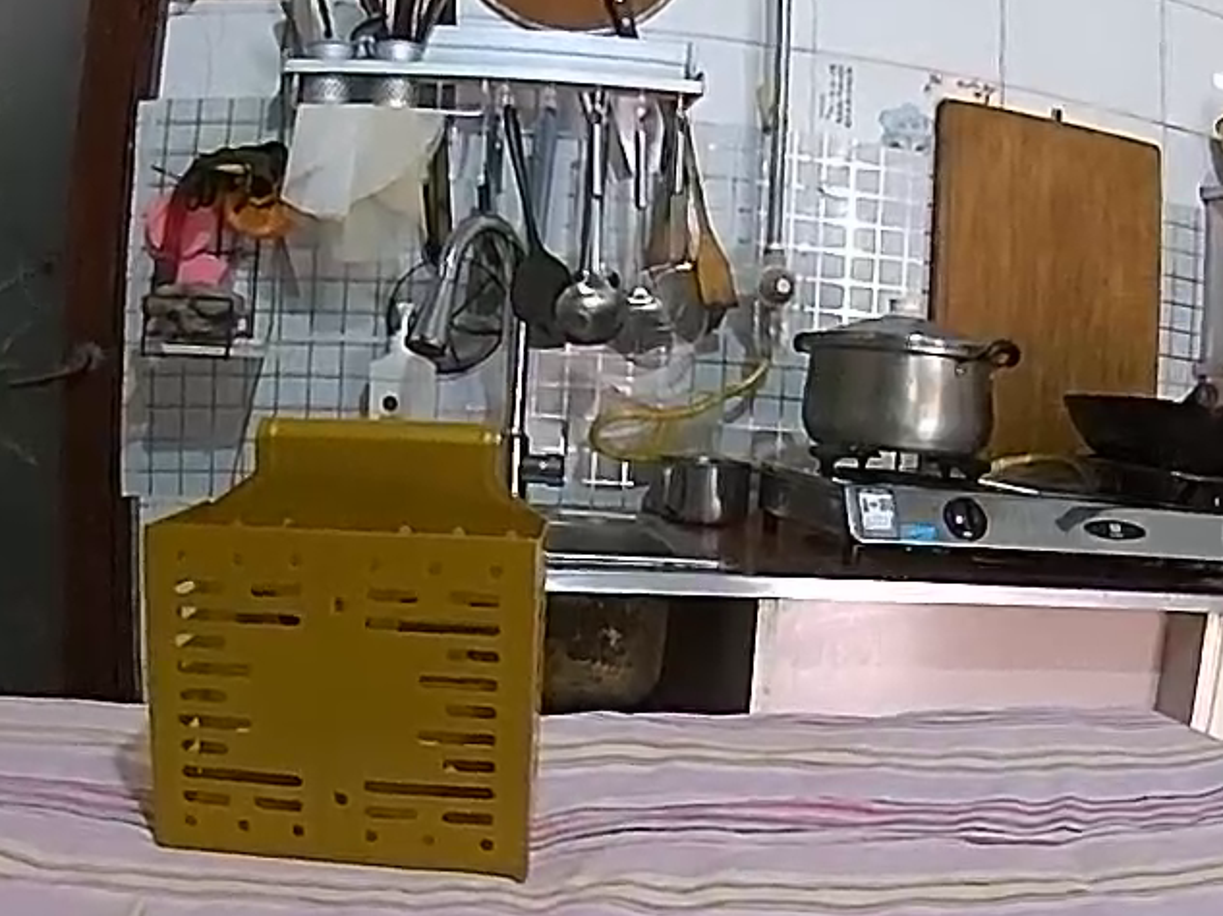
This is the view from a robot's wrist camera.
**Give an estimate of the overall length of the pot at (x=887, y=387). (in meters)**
0.232 m

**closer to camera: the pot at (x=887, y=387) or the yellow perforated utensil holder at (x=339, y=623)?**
the yellow perforated utensil holder

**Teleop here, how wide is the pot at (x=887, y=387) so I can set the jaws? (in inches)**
6.5 in

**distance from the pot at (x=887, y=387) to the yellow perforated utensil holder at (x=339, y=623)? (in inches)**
43.0 in

